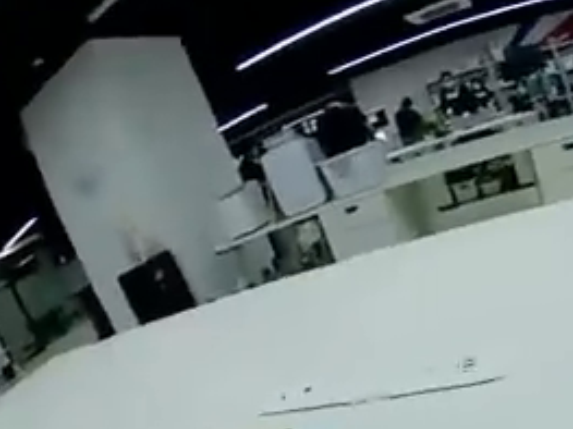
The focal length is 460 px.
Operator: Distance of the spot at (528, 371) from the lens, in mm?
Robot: Approximately 366 mm.
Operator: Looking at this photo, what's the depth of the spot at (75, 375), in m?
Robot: Approximately 1.213 m.
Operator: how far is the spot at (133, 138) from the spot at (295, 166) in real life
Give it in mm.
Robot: Approximately 1115 mm.
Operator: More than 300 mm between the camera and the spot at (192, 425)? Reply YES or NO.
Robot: YES.
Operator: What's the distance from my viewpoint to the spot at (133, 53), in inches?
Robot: Approximately 123.4 in.
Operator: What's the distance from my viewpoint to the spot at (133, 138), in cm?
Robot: Approximately 288.1 cm.
